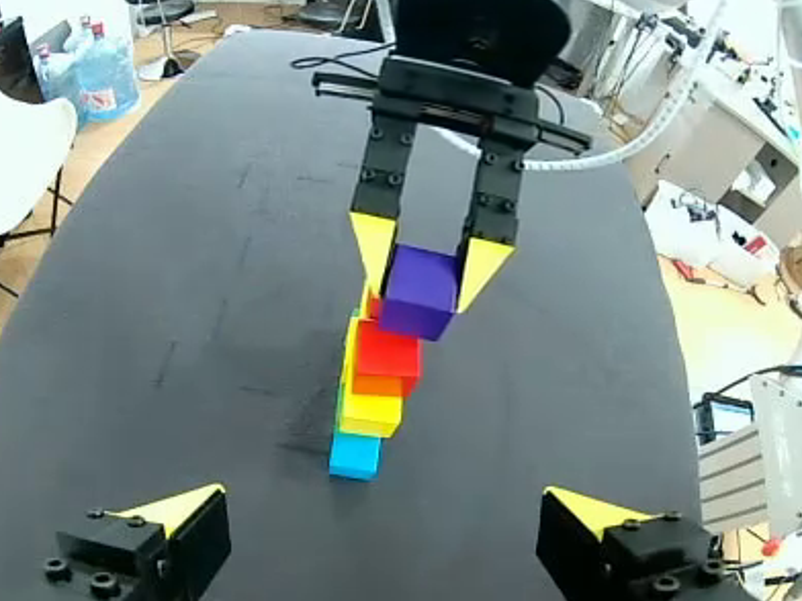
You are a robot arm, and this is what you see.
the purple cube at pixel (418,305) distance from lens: 18.3cm
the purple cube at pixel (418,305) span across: 3.1cm
